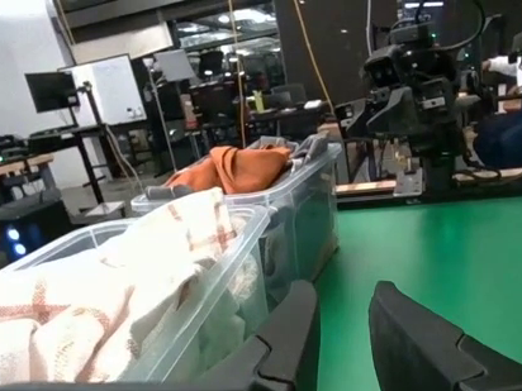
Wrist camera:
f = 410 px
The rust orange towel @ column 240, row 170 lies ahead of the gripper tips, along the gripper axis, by 37 cm.
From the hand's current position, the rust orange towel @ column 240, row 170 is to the left.
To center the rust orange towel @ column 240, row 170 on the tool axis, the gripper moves 8 cm to the left and 4 cm down.
